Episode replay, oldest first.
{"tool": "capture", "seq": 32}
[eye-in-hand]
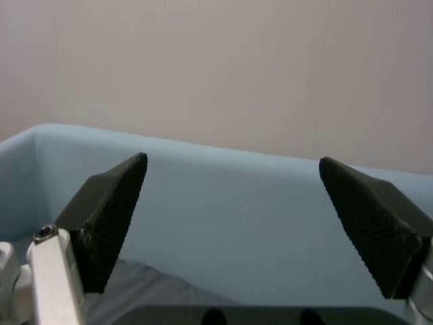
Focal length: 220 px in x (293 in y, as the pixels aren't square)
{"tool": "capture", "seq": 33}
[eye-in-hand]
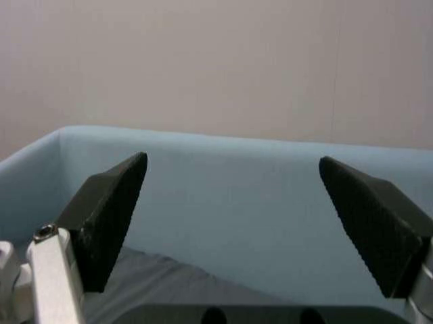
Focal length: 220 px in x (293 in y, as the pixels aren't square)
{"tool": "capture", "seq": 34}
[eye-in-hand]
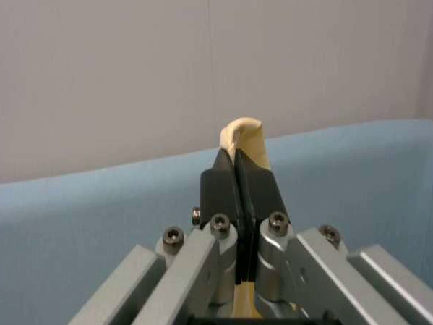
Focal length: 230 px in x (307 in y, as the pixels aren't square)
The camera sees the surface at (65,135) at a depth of 568 mm.
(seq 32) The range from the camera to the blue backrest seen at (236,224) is 729 mm.
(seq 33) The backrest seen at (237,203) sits 744 mm from the camera.
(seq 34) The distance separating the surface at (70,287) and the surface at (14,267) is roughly 118 mm.
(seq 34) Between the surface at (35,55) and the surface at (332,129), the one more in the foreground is the surface at (35,55).
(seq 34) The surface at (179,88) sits 612 mm from the camera.
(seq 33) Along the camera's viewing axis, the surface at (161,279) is 775 mm out.
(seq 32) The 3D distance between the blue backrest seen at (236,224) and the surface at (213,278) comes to 182 mm.
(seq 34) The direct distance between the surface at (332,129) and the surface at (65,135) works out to 711 mm.
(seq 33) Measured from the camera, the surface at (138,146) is 858 mm away.
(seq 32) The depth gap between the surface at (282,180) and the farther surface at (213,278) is 109 mm.
